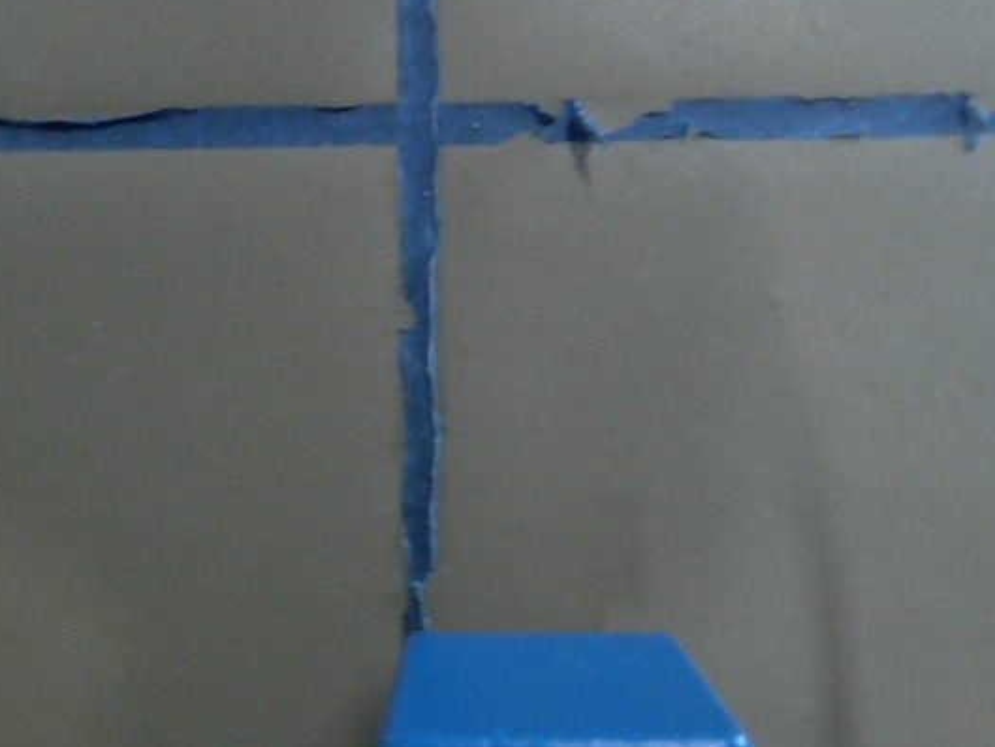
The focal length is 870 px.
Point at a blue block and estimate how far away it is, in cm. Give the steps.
Location: (495, 712)
Edges: (390, 710), (725, 710)
Span in pixels = 725 - 390 = 335 px
Physical span ~ 4.9 cm
Distance from the camera = focal length * physical span / span in pixels = 870 * 4.9 / 335 = 12.7 cm
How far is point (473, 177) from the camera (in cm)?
20.0
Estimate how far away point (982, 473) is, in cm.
19.3
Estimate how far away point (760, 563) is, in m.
0.194
